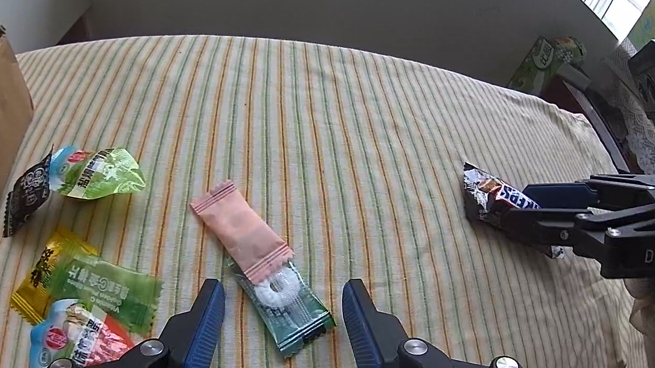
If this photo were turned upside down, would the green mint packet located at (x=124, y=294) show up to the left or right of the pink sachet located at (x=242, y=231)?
right
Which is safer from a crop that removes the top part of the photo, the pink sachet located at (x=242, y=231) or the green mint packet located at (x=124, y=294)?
the green mint packet
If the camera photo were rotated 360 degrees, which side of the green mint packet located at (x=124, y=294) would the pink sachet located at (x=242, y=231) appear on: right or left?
right
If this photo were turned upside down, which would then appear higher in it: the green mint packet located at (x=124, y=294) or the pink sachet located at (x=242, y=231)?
the green mint packet
